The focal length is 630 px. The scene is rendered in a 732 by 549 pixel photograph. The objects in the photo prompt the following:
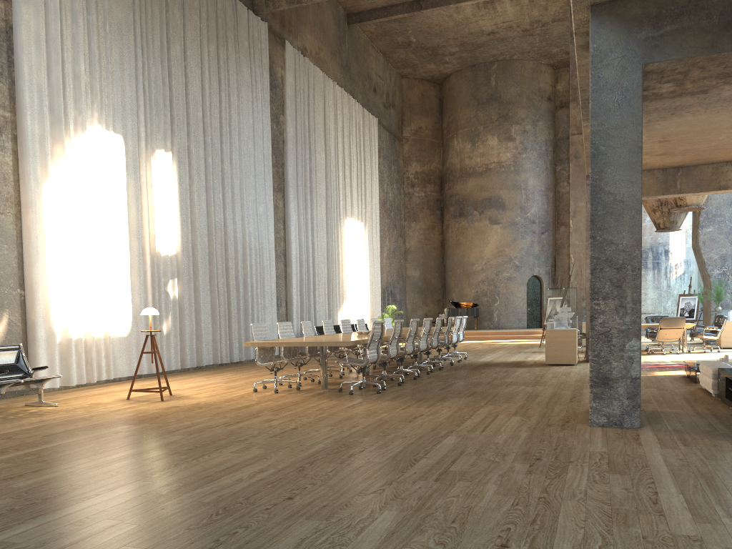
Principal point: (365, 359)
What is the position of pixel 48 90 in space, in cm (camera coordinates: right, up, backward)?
(-499, 424, -990)

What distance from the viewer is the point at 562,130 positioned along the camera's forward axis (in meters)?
27.4

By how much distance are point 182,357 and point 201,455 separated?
8.33 meters

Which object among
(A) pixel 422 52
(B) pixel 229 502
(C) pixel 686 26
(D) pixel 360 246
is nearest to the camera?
(B) pixel 229 502

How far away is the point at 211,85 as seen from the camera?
13.9 metres

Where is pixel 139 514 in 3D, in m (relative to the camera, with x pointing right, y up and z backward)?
(-1.30, -0.89, -3.60)

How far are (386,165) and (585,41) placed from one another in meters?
20.1

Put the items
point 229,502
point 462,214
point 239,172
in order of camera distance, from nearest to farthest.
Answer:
point 229,502, point 239,172, point 462,214

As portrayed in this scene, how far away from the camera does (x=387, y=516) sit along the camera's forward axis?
345 centimetres

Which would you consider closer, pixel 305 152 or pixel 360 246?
pixel 305 152

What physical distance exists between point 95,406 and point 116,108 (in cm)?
596

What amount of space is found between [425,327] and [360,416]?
483 cm

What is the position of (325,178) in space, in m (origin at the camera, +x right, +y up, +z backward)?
(-1.28, 5.72, -19.84)

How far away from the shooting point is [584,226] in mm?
19511

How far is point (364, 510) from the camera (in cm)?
356

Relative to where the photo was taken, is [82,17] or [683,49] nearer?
[683,49]

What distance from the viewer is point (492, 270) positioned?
2695cm

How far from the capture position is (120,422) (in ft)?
22.6

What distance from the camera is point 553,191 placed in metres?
27.4

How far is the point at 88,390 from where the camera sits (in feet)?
33.2

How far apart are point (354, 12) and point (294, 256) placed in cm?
1009

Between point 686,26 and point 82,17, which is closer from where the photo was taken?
point 686,26

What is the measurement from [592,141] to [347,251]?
15971 millimetres
